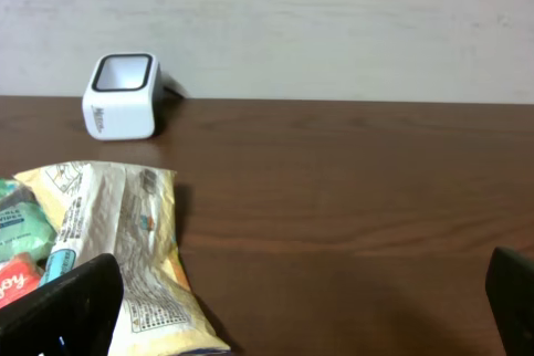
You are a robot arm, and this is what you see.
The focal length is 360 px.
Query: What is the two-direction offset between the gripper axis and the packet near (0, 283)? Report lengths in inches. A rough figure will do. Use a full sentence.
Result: To line the gripper up with the packet near (0, 283) in its own frame, it should move 8 inches to the left and 4 inches down.
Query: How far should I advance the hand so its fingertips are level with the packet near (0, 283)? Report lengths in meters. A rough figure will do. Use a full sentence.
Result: Counting only the direction the gripper points, the packet near (0, 283) is ahead of the jaw tips by 0.11 meters.
